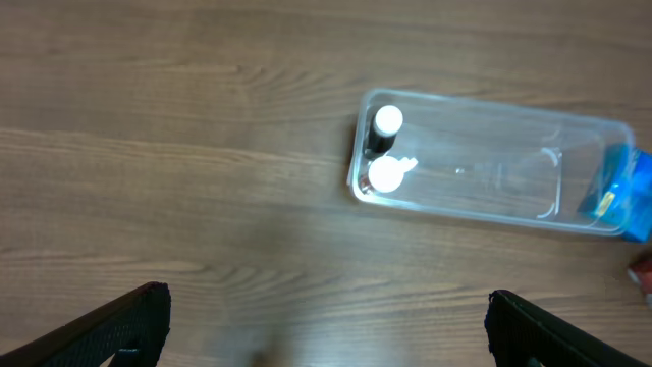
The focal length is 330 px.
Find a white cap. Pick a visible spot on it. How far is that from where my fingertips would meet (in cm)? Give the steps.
Where the fingertips would meet: at (323, 301), depth ≈ 9.5 cm
White cap: at (388, 120), depth ≈ 35.8 cm
Forward = object depth - fingertip depth = 35.8 - 9.5 = 26.3 cm
Right of the fingertips ≈ 6.7 cm
Down from the fingertips ≈ -10.2 cm
Total distance = √(forward² + right² + down²) = √(26.3² + 6.7² + (-10.2)²) = 29.0 cm
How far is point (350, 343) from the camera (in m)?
0.447
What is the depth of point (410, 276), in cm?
45.8
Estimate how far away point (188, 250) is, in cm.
45.1
